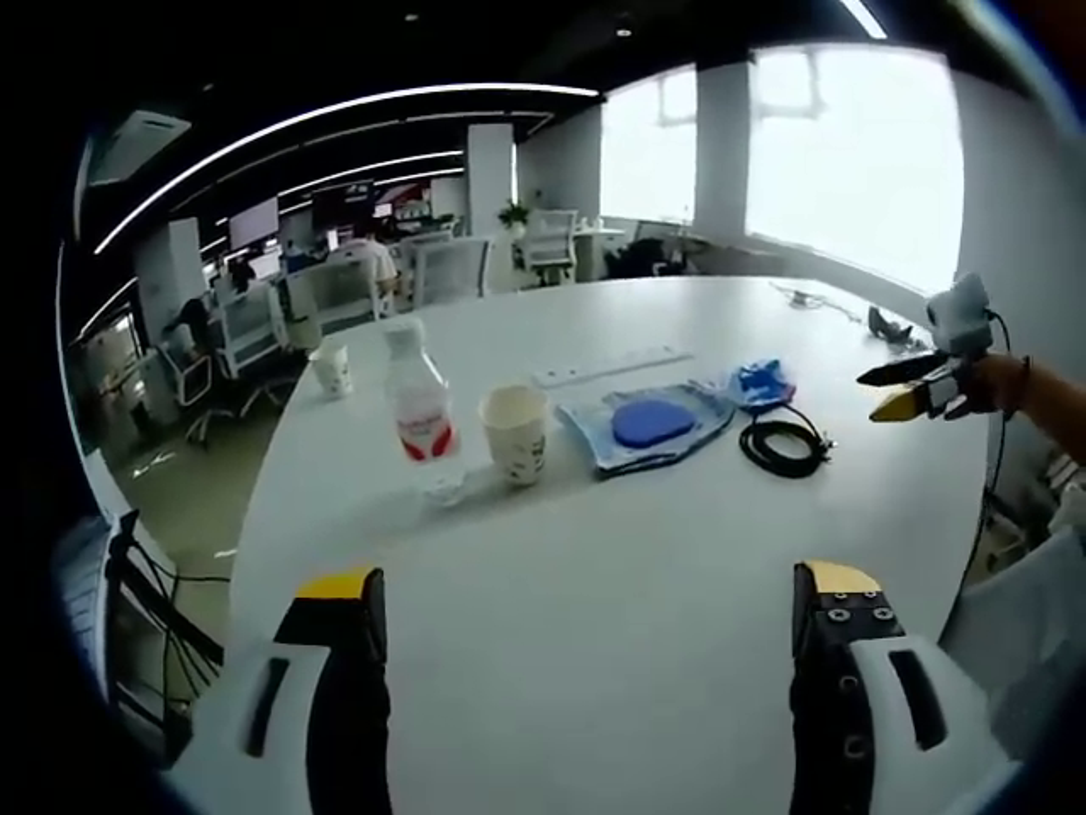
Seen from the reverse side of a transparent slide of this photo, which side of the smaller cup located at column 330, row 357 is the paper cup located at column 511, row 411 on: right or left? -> Left.
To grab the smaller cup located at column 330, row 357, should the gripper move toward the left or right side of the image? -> Left.
